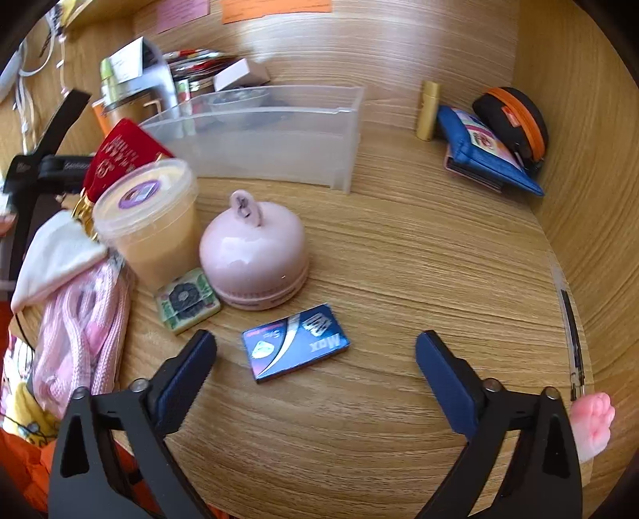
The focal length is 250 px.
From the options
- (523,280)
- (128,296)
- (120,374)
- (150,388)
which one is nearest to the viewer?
(150,388)

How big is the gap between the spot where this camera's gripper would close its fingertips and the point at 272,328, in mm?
24

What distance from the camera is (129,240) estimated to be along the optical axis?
9.8 cm

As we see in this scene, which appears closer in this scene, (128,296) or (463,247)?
(128,296)

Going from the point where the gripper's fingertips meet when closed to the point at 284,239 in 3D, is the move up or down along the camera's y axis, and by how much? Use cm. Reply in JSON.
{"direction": "up", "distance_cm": 5.0}

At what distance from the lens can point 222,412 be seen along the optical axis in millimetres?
97

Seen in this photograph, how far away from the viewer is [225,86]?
1.030 ft

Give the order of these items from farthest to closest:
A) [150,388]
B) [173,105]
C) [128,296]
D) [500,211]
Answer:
[173,105], [500,211], [128,296], [150,388]

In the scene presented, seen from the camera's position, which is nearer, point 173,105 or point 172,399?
point 172,399

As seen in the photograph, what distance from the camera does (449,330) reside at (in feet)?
0.42

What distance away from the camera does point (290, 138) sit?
186mm

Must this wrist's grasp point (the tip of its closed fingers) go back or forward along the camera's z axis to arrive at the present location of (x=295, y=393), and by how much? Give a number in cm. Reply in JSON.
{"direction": "back", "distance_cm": 2.3}

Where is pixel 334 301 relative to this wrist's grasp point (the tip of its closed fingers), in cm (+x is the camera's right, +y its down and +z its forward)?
(1.0, -1.6, 1.2)

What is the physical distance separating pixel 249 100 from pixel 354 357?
0.36 m

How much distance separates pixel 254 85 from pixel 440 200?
0.37 meters

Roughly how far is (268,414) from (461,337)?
113 mm

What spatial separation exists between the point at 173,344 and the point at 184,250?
0.06 meters

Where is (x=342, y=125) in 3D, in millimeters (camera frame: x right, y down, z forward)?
(20, -107, 166)

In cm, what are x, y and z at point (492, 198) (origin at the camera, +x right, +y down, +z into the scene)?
(21.1, -8.1, 23.2)

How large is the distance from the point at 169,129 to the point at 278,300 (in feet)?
0.69

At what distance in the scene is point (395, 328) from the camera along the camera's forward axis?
12.9 cm

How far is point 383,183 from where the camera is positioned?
23.3 cm

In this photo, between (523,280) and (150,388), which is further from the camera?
(523,280)

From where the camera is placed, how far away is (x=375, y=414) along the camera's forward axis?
9.8 cm

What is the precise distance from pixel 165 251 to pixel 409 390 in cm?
14.6

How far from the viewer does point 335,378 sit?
11.1 centimetres

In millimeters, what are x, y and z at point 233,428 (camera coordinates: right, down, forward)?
(-38, 75, 92)
